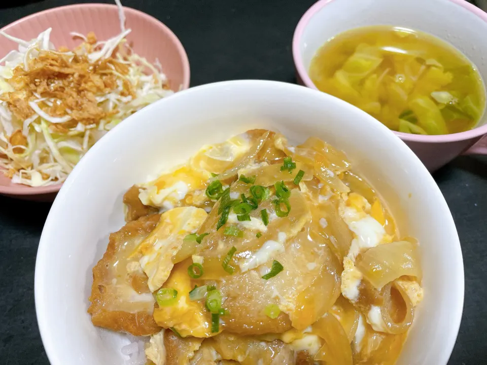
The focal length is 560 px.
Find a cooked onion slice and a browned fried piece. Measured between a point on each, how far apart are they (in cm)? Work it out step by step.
Cooked onion slice: pixel (318, 293), depth: about 19.0 cm
Browned fried piece: pixel (123, 283), depth: about 20.8 cm
Offset in the image plane: about 7.0 cm
Depth offset = 20.8 - 19.0 = 1.8 cm
Distance = sqrt(offset in the image plane^2 + depth offset^2) = sqrt(7.0^2 + 1.8^2) = 7.2 cm
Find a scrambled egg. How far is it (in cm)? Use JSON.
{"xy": [168, 242], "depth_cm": 20.6}
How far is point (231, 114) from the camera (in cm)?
23.3
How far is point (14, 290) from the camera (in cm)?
26.8
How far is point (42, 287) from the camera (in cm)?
18.8
